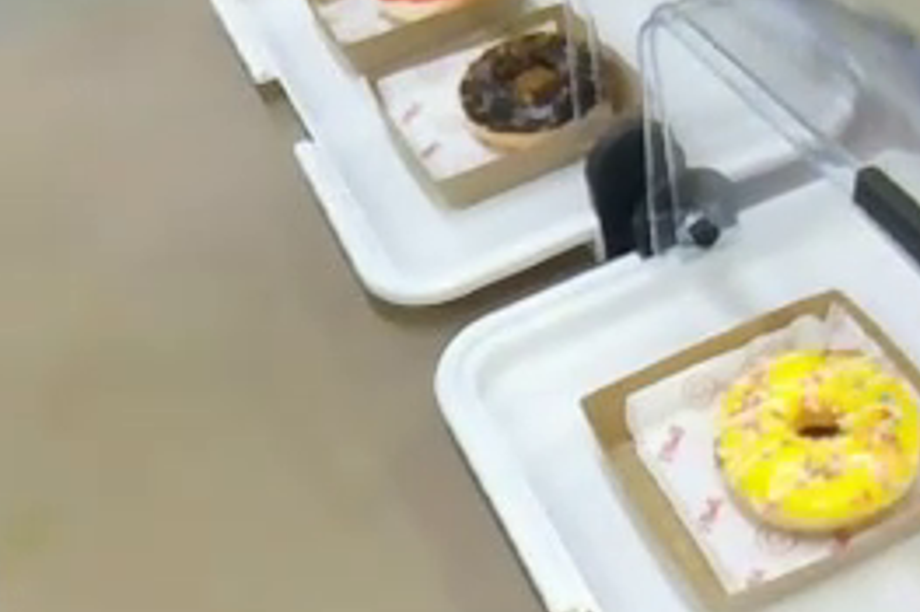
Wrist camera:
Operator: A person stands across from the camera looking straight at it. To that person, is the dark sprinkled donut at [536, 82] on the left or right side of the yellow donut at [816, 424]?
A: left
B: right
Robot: B
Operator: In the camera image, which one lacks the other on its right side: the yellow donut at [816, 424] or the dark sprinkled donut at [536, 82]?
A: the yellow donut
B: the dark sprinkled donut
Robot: A
